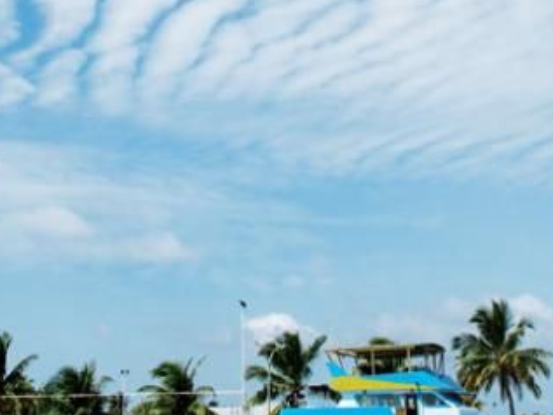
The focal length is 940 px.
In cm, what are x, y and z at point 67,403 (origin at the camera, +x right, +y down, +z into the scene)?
(-1034, 971, 4556)

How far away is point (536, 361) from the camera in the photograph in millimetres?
43600

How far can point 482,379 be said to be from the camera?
44.1 metres

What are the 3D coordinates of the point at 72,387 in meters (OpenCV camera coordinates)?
(-10.21, 9.05, 46.16)

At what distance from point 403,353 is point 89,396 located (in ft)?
57.8

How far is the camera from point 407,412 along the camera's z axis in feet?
103

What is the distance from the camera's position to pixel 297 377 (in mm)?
44190

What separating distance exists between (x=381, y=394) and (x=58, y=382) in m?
21.1

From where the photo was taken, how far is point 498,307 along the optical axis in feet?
146

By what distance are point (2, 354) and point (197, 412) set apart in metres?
11.0

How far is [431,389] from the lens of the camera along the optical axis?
1234 inches

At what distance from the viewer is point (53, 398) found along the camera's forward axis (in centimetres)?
4561

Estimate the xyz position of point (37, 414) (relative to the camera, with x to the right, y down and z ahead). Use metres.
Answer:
(-12.19, 10.57, 46.93)

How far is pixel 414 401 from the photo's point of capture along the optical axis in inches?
1241

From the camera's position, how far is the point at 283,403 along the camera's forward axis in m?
43.4
